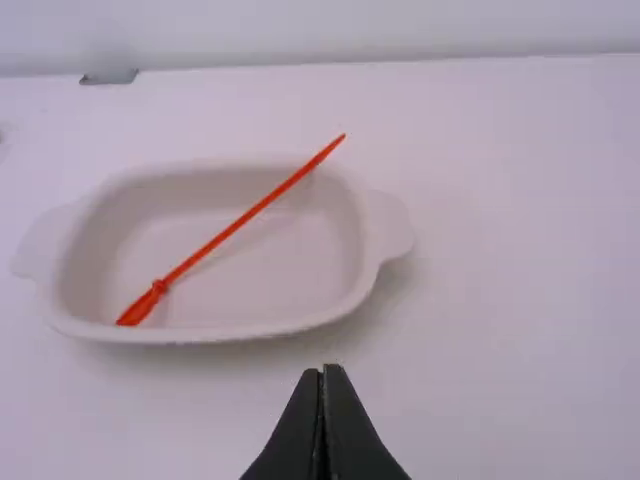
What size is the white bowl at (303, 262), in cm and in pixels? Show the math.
Real span ≈ 23.3 cm
Edges: (16, 254), (408, 250)
Span in pixels = √((408 − 16)² + (254 − 250)²) = 392 px
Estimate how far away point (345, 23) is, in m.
0.47
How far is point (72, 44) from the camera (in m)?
0.47
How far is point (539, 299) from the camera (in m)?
0.25
